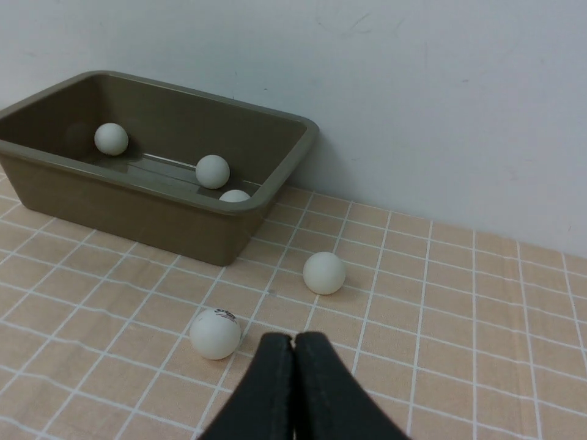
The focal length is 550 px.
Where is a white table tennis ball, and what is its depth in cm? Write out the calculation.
Location: (216, 332)
Edges: (197, 315), (233, 351)
Apparent size = √((233 − 197)² + (351 − 315)²) = 51 px
True size ≈ 4.0 cm
Depth = focal length × true size / apparent size = 550 × 4.0 / 51 = 43.1 cm
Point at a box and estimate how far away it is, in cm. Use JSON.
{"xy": [131, 194], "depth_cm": 50.7}
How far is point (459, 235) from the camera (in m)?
0.642
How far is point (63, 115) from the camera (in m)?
0.644
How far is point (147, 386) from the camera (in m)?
0.419
